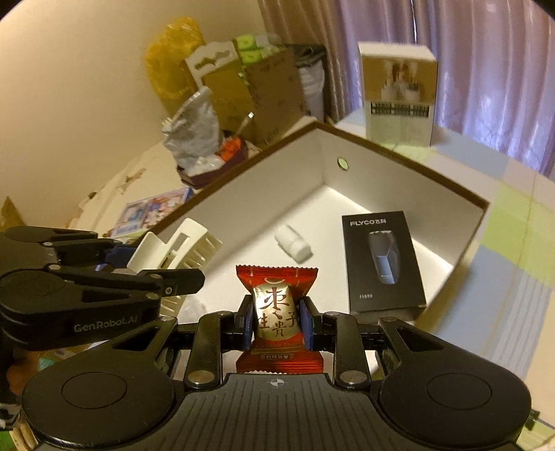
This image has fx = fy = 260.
Prompt: What's the distance to the red-and-gold wrapped candy at 276,312 from the camera position? Measure in mm.
Response: Roughly 114 mm.

Prompt: What's the distance to the black shaver carton at 382,264 from the camera position? Measure in mm.
Response: Roughly 237 mm.

Prompt: What's the distance to the open white box at 409,163 from the camera position? Measure in mm.
Response: Roughly 230 mm.

Prompt: What's the distance to the surface at 154,103 from the camera position? Measure in mm.
Response: Roughly 1176 mm.

Prompt: What's the distance to the surface at 272,364 from the camera position? Measure in mm.
Response: Roughly 101 mm.

Prompt: What's the distance to the surface at 370,46 from the camera position? Measure in mm.
Response: Roughly 320 mm.

Prompt: Which is at less depth: the surface at 375,106 or the small white cylinder at 293,243?
Response: The small white cylinder at 293,243, I think.

